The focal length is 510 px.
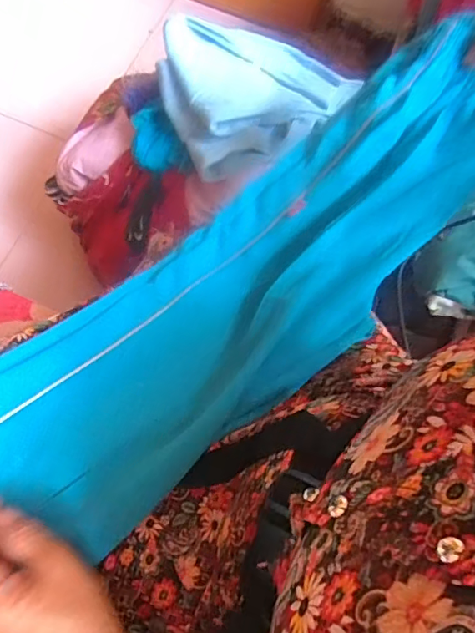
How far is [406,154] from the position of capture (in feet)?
1.811

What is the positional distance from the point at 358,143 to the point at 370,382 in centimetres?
25.2

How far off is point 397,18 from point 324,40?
19.0 cm

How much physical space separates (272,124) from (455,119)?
27.3 centimetres

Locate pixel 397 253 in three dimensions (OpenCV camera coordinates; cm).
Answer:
(14.6, -5.7, 54.7)

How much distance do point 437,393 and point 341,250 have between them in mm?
299

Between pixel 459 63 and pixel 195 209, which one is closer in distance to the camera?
pixel 459 63

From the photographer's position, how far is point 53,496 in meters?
0.352

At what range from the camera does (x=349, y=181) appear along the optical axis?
555 millimetres

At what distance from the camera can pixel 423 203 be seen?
0.548 meters

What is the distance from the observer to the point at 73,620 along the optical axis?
0.274m

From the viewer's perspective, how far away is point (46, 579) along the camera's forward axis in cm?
28.3

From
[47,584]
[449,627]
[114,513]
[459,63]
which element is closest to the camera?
[449,627]

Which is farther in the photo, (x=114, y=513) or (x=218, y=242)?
(x=218, y=242)

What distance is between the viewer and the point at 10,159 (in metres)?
1.177

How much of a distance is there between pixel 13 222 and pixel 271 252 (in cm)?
93.3

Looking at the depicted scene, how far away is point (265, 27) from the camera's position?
4.869 feet

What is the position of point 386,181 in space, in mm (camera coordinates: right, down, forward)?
(135, -127, 552)

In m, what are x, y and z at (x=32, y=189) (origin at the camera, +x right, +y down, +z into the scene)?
(-0.523, -0.310, 1.225)

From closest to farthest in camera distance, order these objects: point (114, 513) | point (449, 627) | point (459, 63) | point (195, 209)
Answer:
point (449, 627) → point (114, 513) → point (459, 63) → point (195, 209)

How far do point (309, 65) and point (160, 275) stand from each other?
1.493ft

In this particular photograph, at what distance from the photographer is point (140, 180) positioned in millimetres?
848

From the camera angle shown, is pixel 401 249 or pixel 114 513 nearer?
pixel 114 513
